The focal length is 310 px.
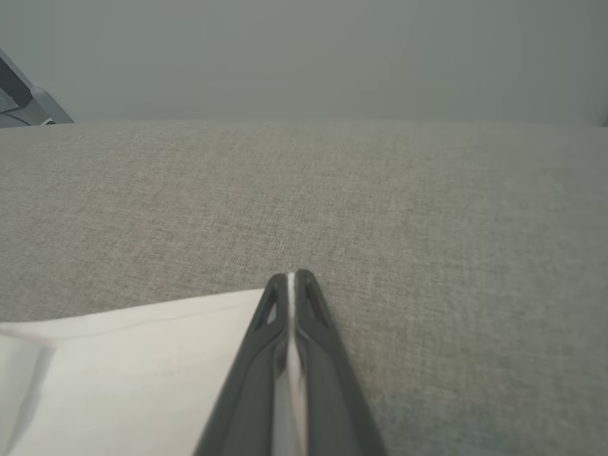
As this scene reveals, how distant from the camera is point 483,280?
117 millimetres

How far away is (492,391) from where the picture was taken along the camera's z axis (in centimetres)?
9.6

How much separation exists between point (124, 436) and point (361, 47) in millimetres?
389

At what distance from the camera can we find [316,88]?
404mm

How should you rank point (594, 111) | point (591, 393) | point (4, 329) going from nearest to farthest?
point (591, 393) → point (4, 329) → point (594, 111)

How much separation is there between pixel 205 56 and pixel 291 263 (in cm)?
39.3

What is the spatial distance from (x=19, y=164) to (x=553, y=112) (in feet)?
1.679

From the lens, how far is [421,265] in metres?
0.122

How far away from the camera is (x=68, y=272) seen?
0.145 m

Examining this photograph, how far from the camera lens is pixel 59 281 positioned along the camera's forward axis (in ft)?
0.464

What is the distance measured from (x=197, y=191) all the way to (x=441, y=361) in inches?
5.28

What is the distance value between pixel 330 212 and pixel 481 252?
0.061 meters

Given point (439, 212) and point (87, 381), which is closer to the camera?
point (87, 381)

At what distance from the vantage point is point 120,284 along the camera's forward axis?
5.31 inches

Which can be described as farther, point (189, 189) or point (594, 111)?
point (594, 111)

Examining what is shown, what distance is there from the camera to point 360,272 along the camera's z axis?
0.405 ft

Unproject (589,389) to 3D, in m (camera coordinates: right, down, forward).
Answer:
(0.086, 0.048, 0.094)

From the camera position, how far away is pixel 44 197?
186mm

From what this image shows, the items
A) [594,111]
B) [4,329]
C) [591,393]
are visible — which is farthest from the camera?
[594,111]

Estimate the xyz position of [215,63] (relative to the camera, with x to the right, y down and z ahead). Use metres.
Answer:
(-0.120, -0.223, 0.413)

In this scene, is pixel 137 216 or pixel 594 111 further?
pixel 594 111

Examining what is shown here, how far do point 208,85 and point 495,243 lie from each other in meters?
0.441

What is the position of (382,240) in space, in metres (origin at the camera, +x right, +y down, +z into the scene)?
(0.032, 0.005, 0.131)
